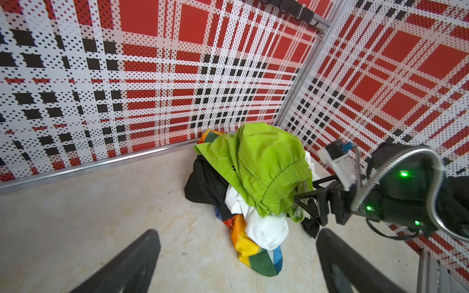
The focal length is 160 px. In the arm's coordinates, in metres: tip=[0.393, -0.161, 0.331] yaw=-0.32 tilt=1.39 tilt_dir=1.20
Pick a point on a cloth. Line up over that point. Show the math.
Cloth: pixel (256, 157)
Spot straight below the gripper: below the image
Gap right in the image: about 0.095 m
Gap up in the image: about 0.260 m
Image right, in the arm's axes = (cos(yaw), sin(yaw)) = (cos(-0.32), sin(-0.32)) = (0.949, -0.315)
Image up, in the arm's axes = (-sin(yaw), cos(yaw)) = (0.315, 0.949)
Move = gap right * image right + gap up * image up = 0.095 * (0.949, -0.315) + 0.260 * (0.315, 0.949) = (0.172, 0.217) m
Target = tip + move = (0.393, -0.161) + (0.172, 0.217) = (0.565, 0.056) m
Length of the move = sqrt(0.172^2 + 0.217^2) = 0.277 m
Lined up to begin with (within 0.02 m)? 0.277 >= 0.02, so no
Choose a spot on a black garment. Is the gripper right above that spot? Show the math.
Black garment: pixel (206, 187)
Spot straight below the gripper: below the image
Gap right in the image: about -0.010 m
Gap up in the image: about 0.231 m
Image right, in the arm's axes = (cos(yaw), sin(yaw)) = (cos(-0.32), sin(-0.32)) = (0.949, -0.315)
Image up, in the arm's axes = (-sin(yaw), cos(yaw)) = (0.315, 0.949)
Move = gap right * image right + gap up * image up = -0.010 * (0.949, -0.315) + 0.231 * (0.315, 0.949) = (0.063, 0.222) m
Target = tip + move = (0.393, -0.161) + (0.063, 0.222) = (0.456, 0.061) m
Length of the move = sqrt(0.063^2 + 0.222^2) = 0.231 m
Lined up (within 0.02 m)? 0.231 >= 0.02, so no
